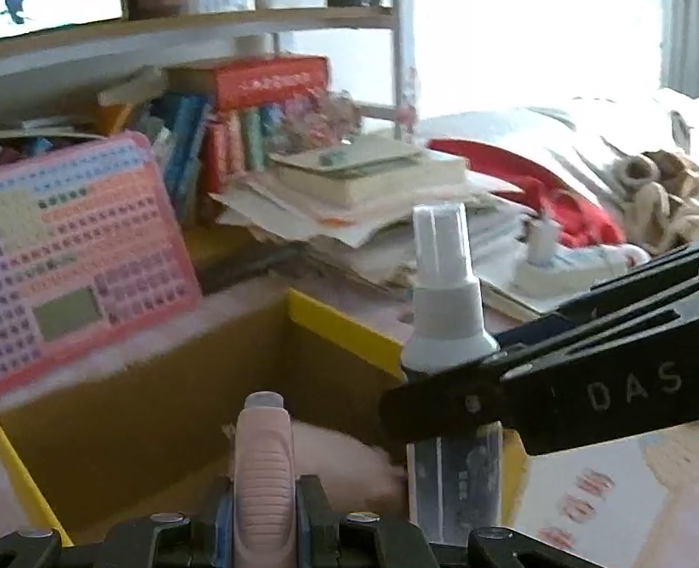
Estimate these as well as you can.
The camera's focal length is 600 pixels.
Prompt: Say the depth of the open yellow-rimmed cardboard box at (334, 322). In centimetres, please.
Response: It's about 42.0 centimeters away.

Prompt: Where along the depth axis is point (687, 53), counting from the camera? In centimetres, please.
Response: Looks like 313.1 centimeters.

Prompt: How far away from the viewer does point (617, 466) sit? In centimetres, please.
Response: Close to 44.1 centimeters.

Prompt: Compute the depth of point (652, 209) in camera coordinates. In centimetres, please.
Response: Point (652, 209) sits about 164.5 centimeters away.

